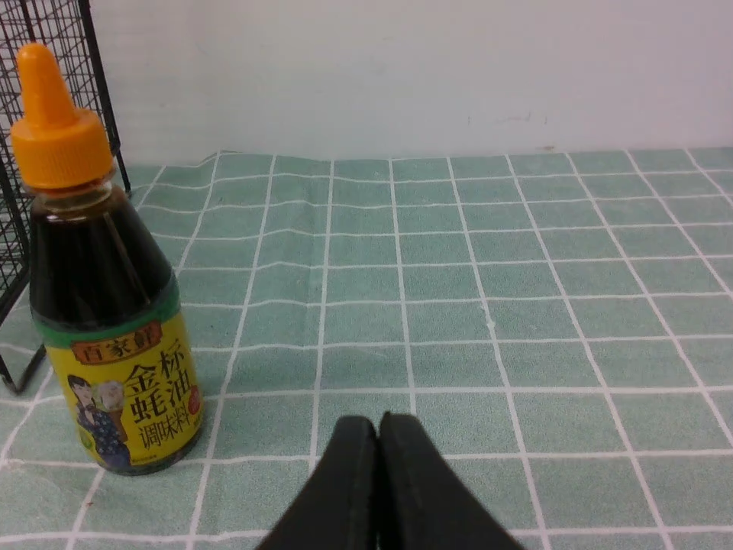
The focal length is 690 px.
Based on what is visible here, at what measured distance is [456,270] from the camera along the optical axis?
0.439m

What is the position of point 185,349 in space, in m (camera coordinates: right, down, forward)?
(-0.079, 0.033, 0.302)

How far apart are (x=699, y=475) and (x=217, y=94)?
1.367 ft

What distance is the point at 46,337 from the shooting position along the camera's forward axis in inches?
10.53

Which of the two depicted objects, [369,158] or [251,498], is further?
[369,158]

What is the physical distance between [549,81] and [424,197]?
135 millimetres

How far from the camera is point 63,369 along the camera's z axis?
0.900 feet

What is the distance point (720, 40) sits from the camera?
525 millimetres

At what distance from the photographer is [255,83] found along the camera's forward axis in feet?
1.749

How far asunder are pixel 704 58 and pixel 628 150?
0.277 feet

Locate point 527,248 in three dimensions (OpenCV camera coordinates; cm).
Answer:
(10.5, -1.7, 45.7)

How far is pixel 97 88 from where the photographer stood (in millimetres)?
501

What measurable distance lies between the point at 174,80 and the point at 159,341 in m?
0.312

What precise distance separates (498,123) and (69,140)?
0.392m

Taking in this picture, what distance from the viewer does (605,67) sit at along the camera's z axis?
0.535 m

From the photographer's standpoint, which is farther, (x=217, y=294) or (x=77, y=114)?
(x=217, y=294)

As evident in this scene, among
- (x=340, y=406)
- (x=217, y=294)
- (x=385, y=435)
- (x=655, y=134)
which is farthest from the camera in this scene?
(x=655, y=134)

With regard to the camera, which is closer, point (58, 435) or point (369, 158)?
point (58, 435)

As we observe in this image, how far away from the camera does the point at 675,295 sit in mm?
411

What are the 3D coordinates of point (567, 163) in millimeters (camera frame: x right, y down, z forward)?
(159, -88, 553)

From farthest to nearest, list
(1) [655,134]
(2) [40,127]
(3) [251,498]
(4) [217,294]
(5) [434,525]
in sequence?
(1) [655,134], (4) [217,294], (3) [251,498], (2) [40,127], (5) [434,525]

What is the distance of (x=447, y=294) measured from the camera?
41.9cm

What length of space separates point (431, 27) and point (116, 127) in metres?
0.245
